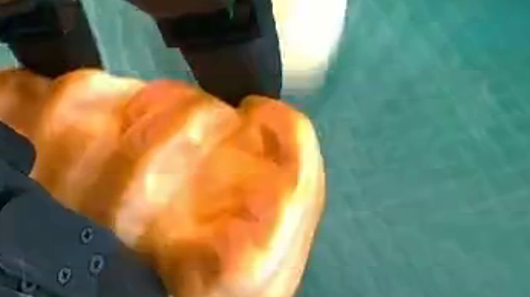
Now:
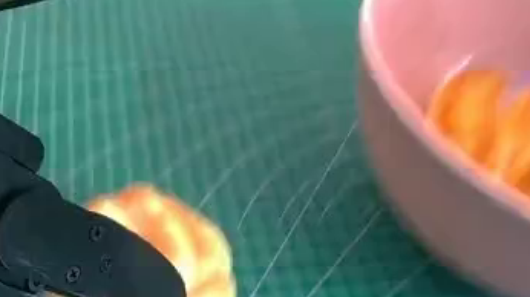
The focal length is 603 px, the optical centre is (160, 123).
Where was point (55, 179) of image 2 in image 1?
out of view
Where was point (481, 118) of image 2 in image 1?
out of view
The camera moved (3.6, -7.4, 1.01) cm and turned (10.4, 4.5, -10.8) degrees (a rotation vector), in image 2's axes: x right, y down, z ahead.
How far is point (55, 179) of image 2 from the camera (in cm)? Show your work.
Match in image 1: out of view, so can't triangulate
Depth by eye ≈ 30.3 cm
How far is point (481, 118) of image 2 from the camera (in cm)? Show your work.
Match in image 1: out of view, so can't triangulate
Depth by eye ≈ 24.4 cm
